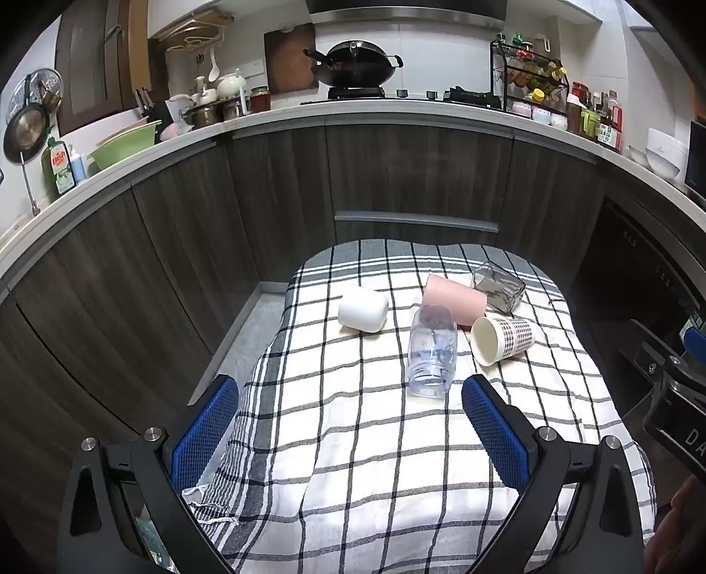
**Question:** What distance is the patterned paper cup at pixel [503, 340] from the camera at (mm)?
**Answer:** approx. 333 millimeters

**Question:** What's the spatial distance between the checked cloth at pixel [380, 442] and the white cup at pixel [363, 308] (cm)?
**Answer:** approx. 19.4 centimeters

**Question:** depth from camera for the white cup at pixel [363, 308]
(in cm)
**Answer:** approx. 40.6 centimeters

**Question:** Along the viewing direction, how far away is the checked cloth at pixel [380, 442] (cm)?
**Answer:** approx. 30.1 centimeters

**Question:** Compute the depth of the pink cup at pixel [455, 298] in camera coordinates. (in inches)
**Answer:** approx. 15.9 inches

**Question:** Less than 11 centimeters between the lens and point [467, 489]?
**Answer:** no

